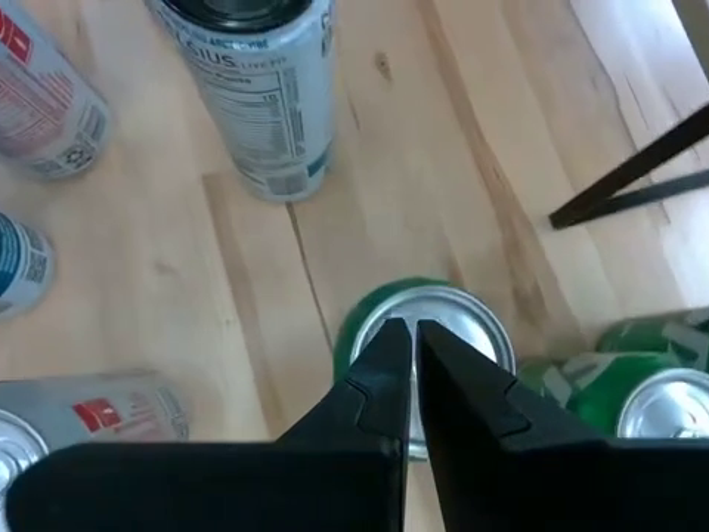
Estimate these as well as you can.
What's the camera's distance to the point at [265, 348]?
It's about 10.7 inches away.
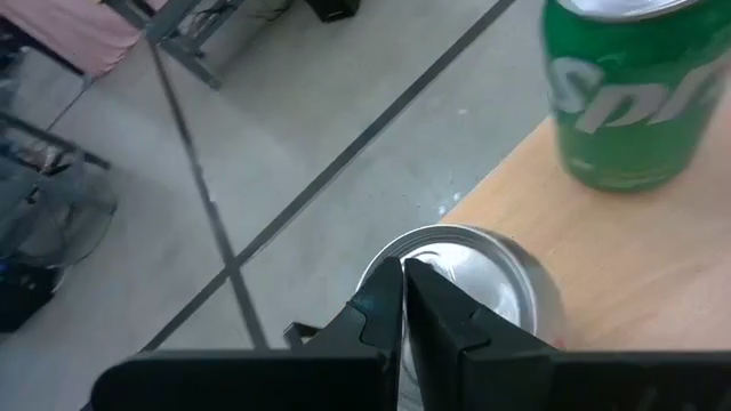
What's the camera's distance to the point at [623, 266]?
It's about 7.4 inches away.
